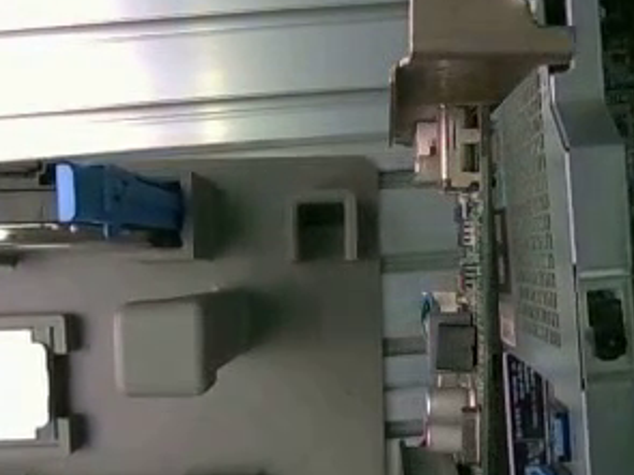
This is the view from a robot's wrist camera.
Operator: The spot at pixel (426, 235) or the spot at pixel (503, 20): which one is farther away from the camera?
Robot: The spot at pixel (426, 235).
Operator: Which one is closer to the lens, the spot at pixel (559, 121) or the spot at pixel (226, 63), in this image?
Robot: The spot at pixel (559, 121).
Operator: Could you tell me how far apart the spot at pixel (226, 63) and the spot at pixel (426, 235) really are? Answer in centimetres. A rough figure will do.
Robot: Approx. 12 cm.
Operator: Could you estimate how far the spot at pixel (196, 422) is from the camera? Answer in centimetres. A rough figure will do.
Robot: Approx. 40 cm.
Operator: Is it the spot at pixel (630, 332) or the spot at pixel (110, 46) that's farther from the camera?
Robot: The spot at pixel (110, 46).
